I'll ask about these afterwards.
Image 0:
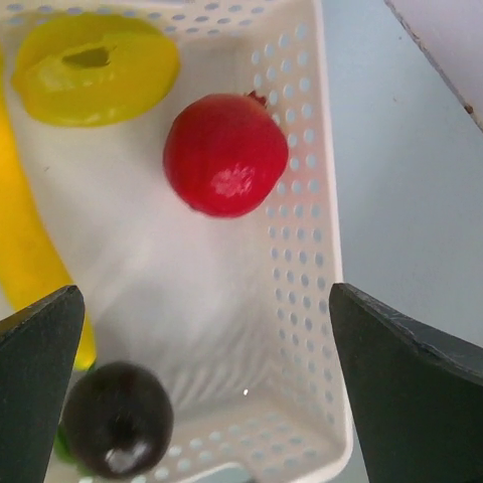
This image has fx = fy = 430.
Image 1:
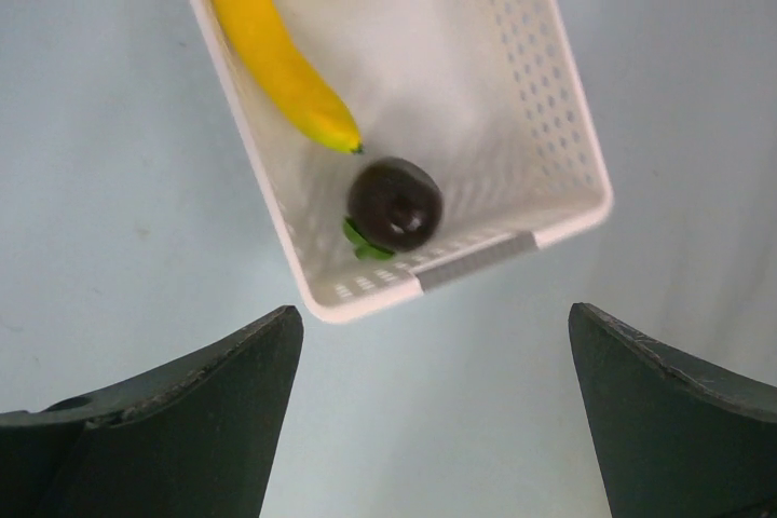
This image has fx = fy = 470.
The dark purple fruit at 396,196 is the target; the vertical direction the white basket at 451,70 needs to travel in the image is down.
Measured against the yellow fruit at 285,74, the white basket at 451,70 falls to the right in the image.
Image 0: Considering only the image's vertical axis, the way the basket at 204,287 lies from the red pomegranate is down.
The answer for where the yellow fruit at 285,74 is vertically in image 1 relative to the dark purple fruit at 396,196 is up.
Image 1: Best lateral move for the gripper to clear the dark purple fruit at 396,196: right.
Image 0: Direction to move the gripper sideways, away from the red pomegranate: left.
